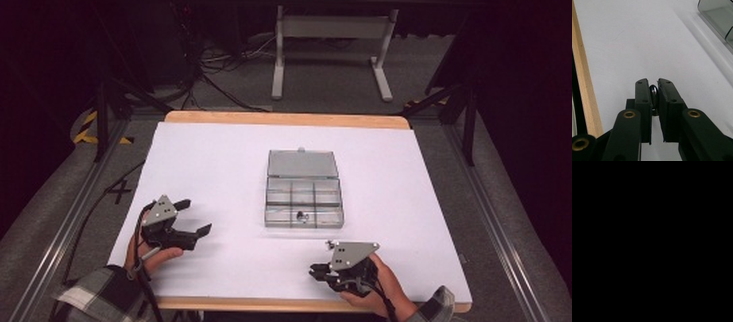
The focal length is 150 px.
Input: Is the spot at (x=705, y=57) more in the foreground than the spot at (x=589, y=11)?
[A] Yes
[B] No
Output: [A]
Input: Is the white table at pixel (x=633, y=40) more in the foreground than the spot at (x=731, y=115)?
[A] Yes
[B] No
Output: [B]
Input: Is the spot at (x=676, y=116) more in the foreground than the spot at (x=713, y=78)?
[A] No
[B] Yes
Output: [B]
